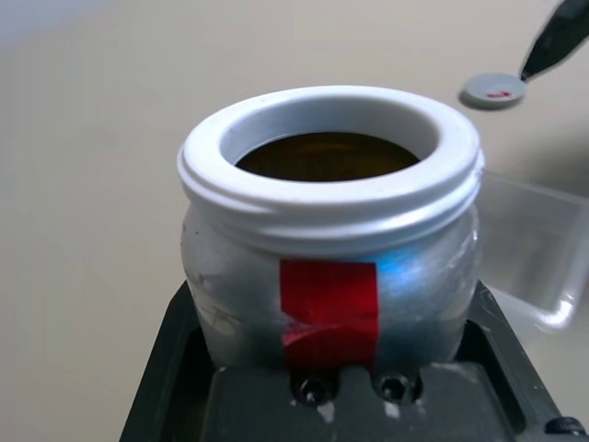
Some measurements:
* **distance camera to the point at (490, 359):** 7.3 cm
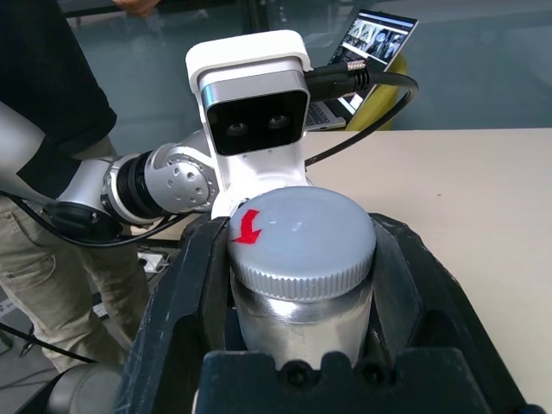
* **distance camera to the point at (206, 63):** 13.5 cm
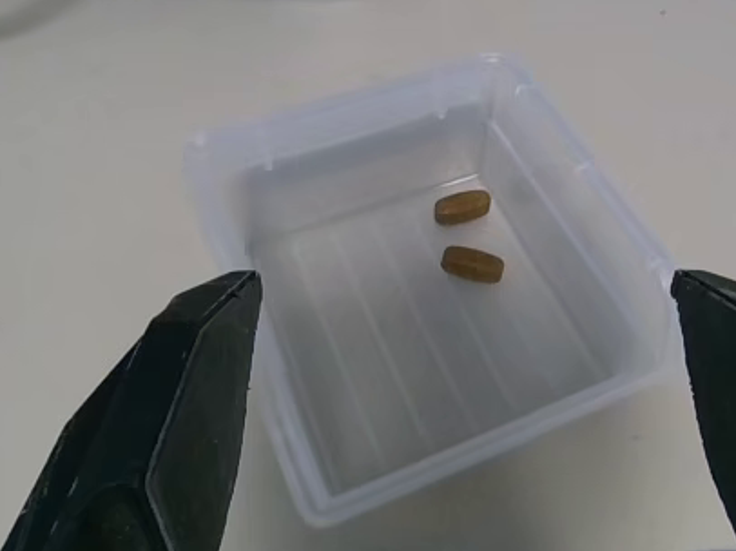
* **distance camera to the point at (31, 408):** 21.2 cm
